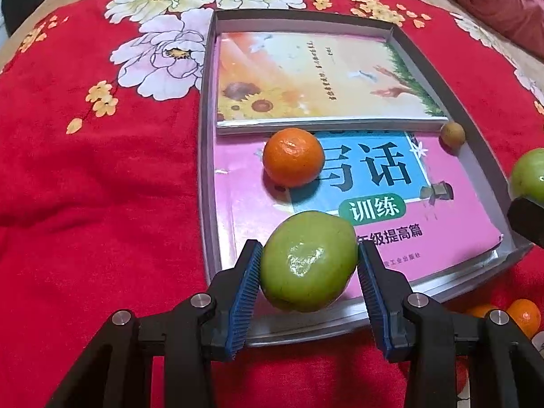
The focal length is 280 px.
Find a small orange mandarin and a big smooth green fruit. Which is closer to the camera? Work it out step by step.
Small orange mandarin: at (294, 158), depth ~ 16.6 cm
Big smooth green fruit: at (309, 261), depth ~ 9.9 cm
Comparison: 9.9 < 16.6
Closer: big smooth green fruit
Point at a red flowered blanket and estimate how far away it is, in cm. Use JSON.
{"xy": [80, 218], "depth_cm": 14.6}
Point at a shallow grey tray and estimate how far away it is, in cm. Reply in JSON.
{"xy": [344, 315], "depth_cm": 14.7}
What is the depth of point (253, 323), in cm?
13.6
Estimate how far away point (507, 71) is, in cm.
35.2
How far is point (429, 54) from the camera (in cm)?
32.1
